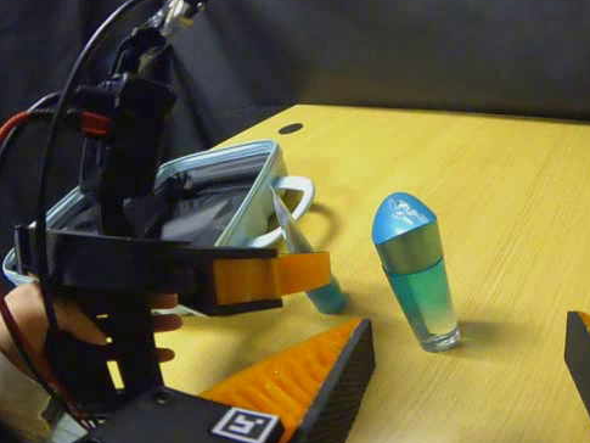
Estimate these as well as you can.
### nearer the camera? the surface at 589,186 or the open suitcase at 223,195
surface at 589,186

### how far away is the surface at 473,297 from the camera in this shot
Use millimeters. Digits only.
300

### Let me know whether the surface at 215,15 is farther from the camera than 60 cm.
Yes

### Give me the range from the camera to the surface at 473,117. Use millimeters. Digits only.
602

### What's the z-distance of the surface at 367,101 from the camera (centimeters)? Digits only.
77.6

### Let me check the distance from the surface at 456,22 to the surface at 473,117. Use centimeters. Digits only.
19.5

